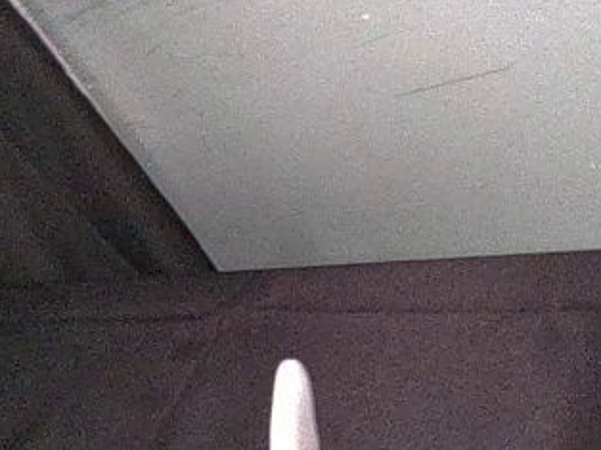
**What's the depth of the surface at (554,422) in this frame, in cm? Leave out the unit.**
34.5

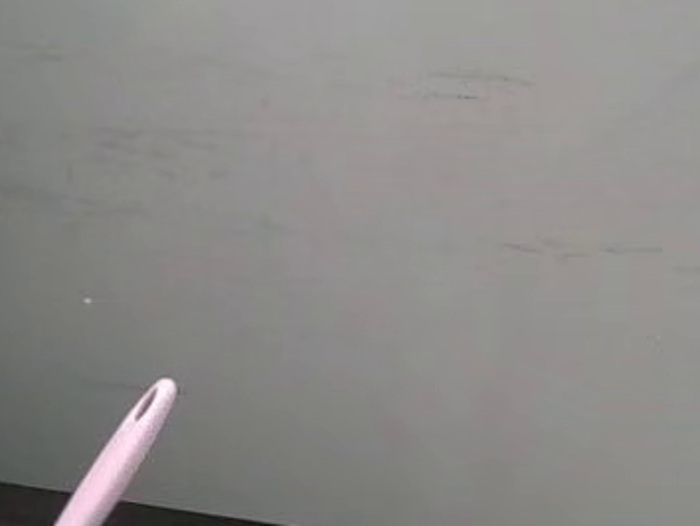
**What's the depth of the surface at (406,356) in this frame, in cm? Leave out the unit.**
76.6

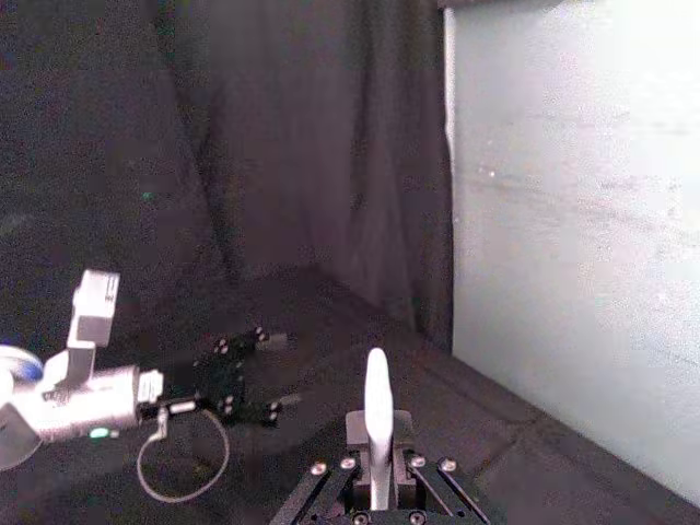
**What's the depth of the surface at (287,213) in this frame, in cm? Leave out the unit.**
88.4

